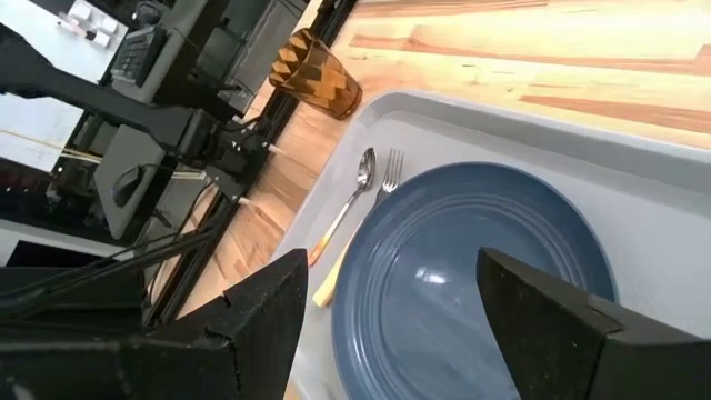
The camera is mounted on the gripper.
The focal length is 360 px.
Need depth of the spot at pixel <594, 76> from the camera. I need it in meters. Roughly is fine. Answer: 0.32 meters
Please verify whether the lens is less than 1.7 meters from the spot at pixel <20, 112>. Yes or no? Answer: no
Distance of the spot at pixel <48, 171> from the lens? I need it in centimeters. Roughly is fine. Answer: 271 centimeters
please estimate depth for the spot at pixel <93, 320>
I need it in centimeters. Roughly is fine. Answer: 264 centimeters
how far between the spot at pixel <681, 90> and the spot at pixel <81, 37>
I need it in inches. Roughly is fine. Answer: 131 inches
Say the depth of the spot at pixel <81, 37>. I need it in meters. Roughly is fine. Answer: 2.51 meters
